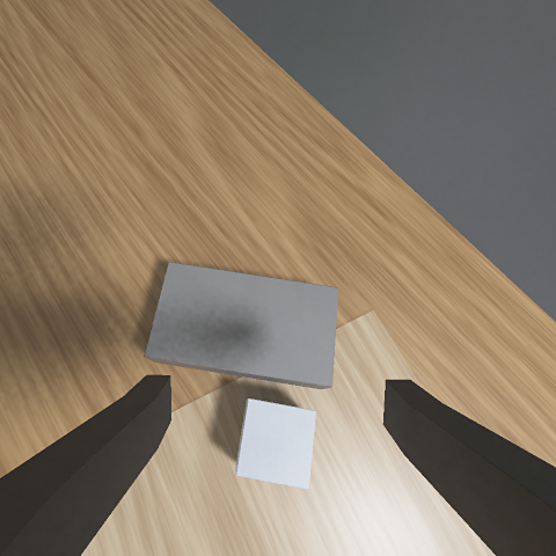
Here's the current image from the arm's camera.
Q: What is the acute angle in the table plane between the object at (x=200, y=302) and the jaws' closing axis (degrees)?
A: 8 degrees.
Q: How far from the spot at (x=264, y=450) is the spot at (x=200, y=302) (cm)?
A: 10.8 centimeters.
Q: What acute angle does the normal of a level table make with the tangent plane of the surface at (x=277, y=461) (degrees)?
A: 90 degrees.
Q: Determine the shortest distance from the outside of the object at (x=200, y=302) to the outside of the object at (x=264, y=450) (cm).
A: 1.6 centimeters.
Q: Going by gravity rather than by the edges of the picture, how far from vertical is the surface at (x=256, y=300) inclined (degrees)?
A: 90 degrees.
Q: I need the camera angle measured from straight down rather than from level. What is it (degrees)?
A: 22 degrees.
